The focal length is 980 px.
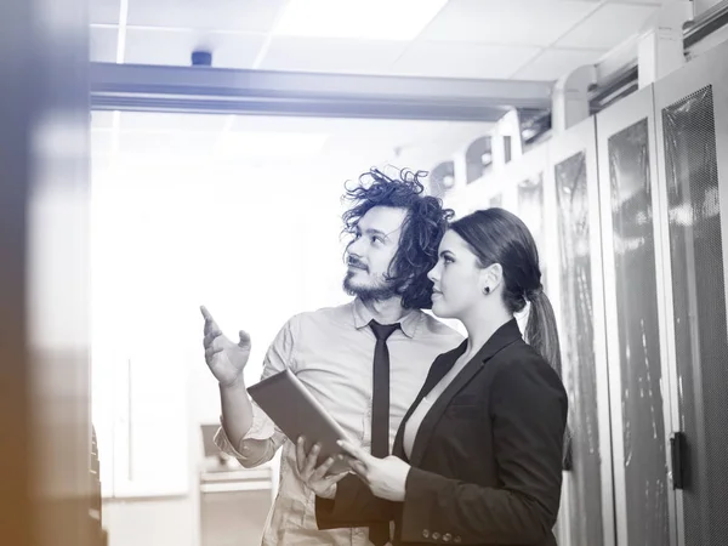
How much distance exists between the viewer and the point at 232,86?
2.69m

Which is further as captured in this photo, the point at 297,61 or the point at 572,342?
the point at 297,61

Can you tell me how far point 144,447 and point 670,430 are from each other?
1.37m

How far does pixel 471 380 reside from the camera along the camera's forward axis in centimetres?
240

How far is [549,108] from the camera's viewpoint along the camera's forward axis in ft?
9.53

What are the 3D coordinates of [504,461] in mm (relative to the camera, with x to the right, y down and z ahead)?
(328, 442, 2297)

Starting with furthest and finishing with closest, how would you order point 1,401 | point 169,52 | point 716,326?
point 169,52 → point 716,326 → point 1,401

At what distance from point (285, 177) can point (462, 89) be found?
0.58 m

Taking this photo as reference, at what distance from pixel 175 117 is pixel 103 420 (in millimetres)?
881

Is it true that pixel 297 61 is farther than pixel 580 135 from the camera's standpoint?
Yes

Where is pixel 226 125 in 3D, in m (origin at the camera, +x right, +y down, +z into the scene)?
(-0.41, -0.44, 2.91)

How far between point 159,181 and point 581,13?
5.91ft

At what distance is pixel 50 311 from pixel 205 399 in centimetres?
53

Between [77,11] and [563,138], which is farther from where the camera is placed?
[563,138]

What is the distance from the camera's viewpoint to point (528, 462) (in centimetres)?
230

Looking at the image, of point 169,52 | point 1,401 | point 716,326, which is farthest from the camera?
point 169,52

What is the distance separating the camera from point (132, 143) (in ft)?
8.83

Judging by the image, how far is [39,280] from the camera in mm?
2121

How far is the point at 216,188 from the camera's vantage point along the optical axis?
8.86ft

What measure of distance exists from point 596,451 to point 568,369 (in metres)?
0.24

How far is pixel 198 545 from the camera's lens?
8.29 ft

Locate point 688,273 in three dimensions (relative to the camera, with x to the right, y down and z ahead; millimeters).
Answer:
(831, 2, 2510)

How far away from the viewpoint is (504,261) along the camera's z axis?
250 centimetres
